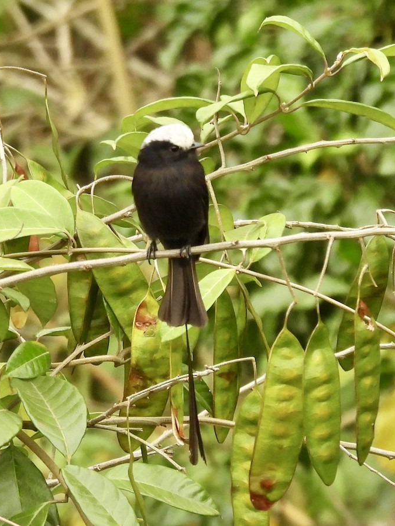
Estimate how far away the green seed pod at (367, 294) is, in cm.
438.1
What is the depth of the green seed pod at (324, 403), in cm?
430.1
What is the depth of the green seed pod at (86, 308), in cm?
442.6
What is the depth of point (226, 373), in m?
4.388
